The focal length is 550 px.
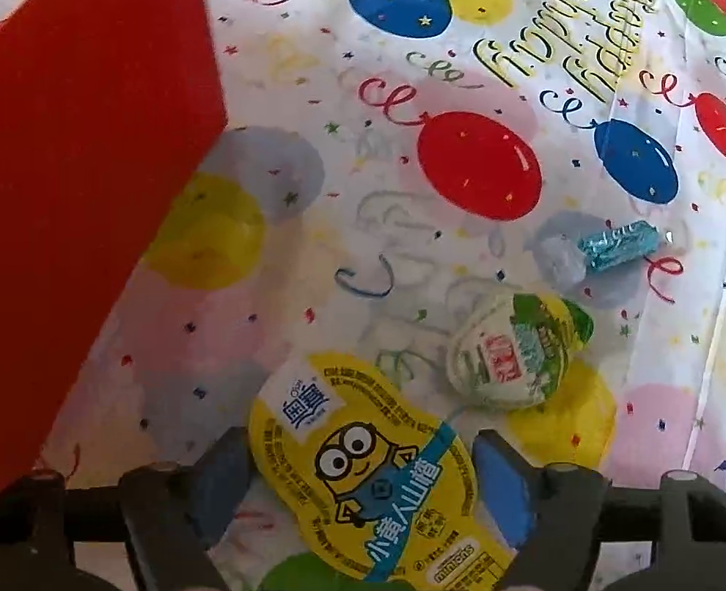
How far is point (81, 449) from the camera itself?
0.513 ft

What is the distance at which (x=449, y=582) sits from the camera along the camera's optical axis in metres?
0.139

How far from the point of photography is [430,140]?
0.203m

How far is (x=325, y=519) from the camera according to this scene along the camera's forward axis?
0.141 meters

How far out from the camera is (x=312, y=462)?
14.1cm

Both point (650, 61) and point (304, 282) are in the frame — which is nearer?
point (304, 282)

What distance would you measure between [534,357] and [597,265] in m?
0.050

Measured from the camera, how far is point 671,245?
0.199 m

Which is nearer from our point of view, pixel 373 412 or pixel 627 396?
pixel 373 412

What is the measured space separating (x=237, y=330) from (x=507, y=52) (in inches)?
6.61

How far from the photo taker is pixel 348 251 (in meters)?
0.186

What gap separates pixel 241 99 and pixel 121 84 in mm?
83

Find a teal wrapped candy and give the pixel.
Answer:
(619,245)

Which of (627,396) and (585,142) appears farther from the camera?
(585,142)

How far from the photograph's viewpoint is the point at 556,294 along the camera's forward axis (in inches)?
7.41

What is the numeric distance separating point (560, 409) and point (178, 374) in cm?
12.6

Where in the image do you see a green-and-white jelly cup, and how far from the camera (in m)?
[515, 351], 0.166 m

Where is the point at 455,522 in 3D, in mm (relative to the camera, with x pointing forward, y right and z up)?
(140, 25, -62)

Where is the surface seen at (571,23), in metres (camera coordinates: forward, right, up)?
(0.236, 0.104, 0.136)

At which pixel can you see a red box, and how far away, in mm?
(1, 259), 108 mm
